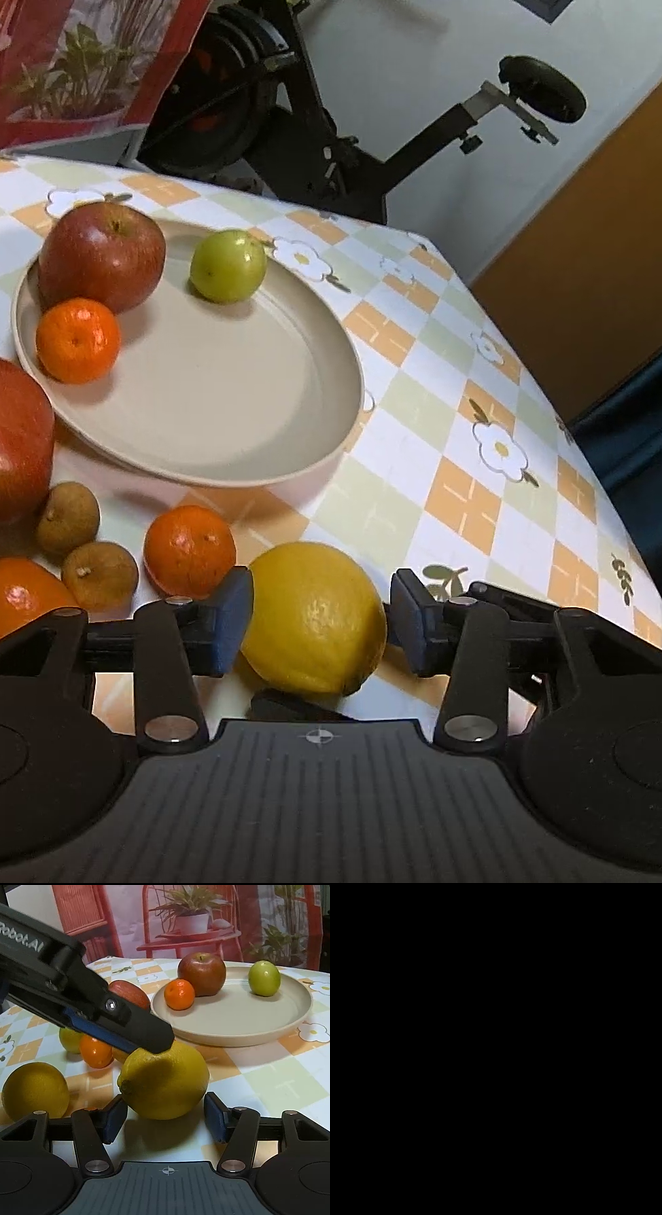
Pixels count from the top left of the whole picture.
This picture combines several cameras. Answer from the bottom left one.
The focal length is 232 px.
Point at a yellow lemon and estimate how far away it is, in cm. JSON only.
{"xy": [165, 1080], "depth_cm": 12.0}
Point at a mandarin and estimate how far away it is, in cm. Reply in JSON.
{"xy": [179, 994], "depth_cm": 27.6}
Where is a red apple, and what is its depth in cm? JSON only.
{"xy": [201, 974], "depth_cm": 28.4}
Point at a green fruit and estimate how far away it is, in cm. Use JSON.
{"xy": [265, 978], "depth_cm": 26.9}
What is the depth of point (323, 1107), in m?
0.14
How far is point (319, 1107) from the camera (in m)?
0.14
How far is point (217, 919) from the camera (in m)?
0.87
